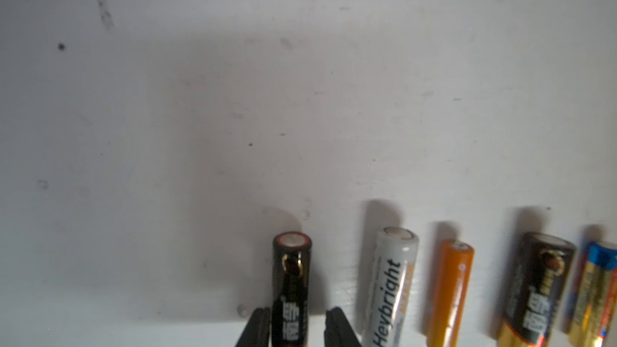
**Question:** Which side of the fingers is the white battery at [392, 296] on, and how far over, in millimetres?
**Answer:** right: 32 millimetres

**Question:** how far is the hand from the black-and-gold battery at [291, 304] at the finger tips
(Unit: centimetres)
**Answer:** 1.5 centimetres

